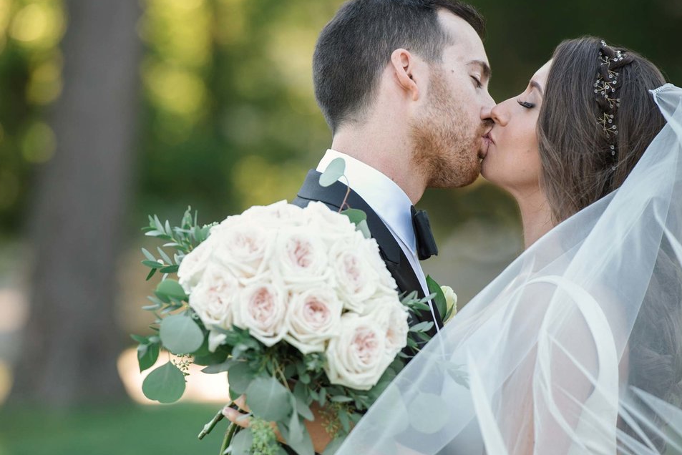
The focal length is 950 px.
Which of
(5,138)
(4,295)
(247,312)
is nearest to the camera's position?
(247,312)

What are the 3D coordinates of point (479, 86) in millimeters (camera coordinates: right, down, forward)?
(488, -497, 3387)

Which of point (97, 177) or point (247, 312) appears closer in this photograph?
point (247, 312)

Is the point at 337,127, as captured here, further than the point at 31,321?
No

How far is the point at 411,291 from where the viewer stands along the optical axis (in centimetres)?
285

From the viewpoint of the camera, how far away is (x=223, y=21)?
846 inches

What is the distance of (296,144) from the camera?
21.7m

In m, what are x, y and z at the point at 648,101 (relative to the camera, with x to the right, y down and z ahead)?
(0.93, -0.38, 2.91)

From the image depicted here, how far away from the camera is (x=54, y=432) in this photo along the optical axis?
987 cm

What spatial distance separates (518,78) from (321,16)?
8.75 metres

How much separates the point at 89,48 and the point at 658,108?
9.29m

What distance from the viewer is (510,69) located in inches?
558

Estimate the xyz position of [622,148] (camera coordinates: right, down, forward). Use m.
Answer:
(0.85, -0.24, 2.89)

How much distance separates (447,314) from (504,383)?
80 cm

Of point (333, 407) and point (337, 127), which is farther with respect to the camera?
point (337, 127)

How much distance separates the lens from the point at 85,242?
36.7 feet

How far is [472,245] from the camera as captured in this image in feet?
60.3

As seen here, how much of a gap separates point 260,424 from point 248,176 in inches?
768

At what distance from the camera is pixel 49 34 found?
17852mm

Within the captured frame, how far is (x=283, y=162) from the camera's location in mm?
21486

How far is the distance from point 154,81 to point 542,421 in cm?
1905

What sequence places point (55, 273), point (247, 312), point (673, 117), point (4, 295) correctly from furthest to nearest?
point (4, 295) > point (55, 273) > point (673, 117) > point (247, 312)

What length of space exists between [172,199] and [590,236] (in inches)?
694
